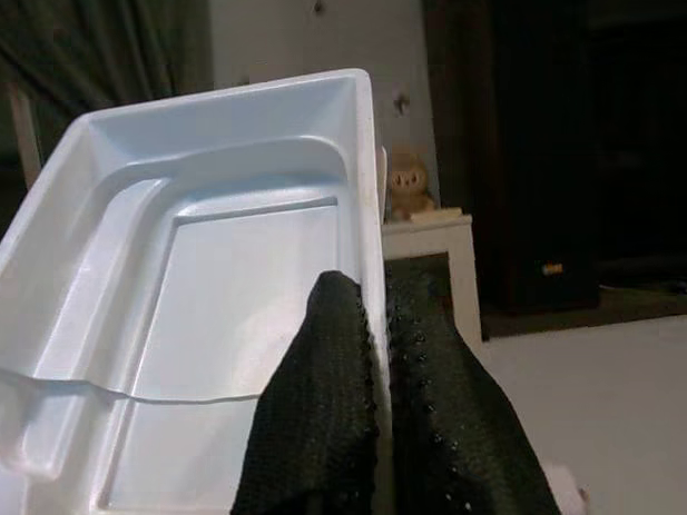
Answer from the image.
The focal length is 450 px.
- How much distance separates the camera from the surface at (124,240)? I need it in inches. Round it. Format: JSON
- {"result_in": 5}
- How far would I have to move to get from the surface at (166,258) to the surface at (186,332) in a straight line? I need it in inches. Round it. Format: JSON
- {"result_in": 1}
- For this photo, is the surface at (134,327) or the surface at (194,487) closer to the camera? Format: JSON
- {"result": "surface at (194,487)"}
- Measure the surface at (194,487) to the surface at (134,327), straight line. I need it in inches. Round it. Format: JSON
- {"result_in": 2}
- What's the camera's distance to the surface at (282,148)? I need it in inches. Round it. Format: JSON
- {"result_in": 6}
